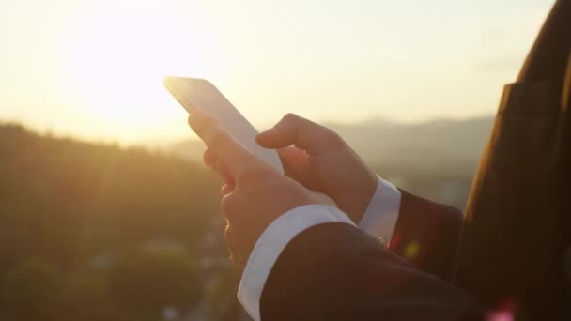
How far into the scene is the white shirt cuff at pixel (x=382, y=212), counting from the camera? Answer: around 90.8 centimetres
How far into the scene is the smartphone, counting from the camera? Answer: around 87.2 centimetres
